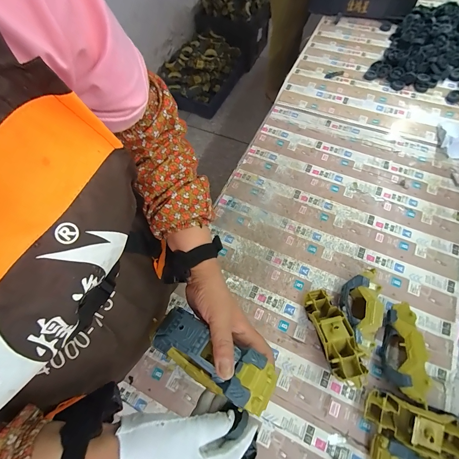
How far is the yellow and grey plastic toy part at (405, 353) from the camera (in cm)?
49.3
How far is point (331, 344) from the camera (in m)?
0.48
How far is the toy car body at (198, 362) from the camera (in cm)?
31.7
